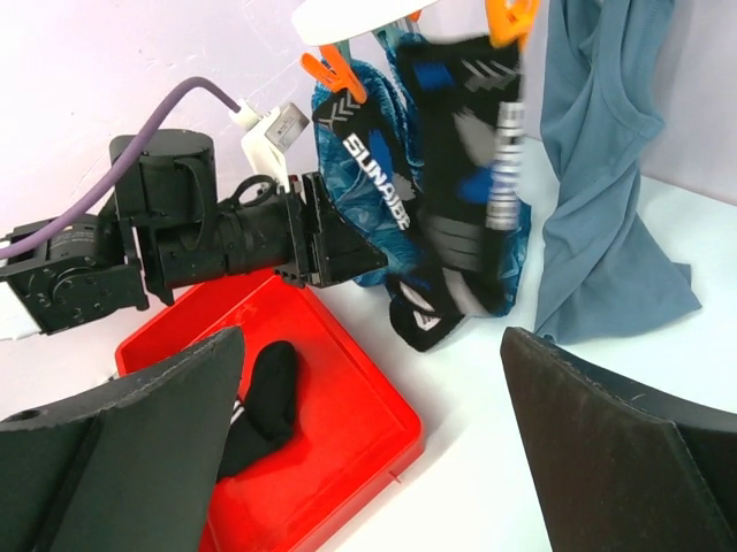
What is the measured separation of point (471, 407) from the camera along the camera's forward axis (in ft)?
1.703

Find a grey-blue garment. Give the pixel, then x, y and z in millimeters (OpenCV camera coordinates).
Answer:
(610, 173), at (262, -116, 510)

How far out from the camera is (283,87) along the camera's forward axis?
0.718 meters

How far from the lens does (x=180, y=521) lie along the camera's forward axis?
106 millimetres

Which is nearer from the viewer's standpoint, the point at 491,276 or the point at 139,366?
the point at 491,276

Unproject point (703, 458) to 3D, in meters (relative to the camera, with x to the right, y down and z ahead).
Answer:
(0.044, 0.025, 0.061)

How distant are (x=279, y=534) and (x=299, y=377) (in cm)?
19.4

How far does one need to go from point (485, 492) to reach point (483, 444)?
49 millimetres

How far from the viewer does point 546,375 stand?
11.4 cm

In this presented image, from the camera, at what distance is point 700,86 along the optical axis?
1.603 ft

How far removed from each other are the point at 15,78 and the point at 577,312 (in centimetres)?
71.3

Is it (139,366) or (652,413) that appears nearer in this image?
(652,413)

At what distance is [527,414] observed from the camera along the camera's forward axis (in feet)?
0.418

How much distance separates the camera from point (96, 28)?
542 mm

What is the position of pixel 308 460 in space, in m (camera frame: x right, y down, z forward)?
(-0.088, 0.227, 0.547)

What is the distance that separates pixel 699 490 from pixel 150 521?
0.328ft

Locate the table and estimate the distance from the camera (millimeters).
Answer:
[472, 397], 527 millimeters

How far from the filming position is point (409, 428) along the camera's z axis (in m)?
0.453

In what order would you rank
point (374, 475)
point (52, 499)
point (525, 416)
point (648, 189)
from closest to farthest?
point (52, 499) < point (525, 416) < point (374, 475) < point (648, 189)
